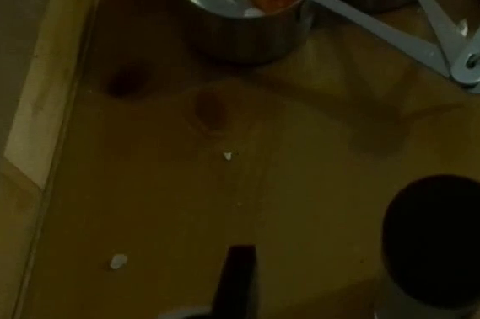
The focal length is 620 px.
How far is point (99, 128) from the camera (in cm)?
34.3
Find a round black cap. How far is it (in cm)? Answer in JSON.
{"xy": [446, 226], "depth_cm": 18.5}
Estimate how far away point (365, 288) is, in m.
0.291
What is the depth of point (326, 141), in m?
0.330
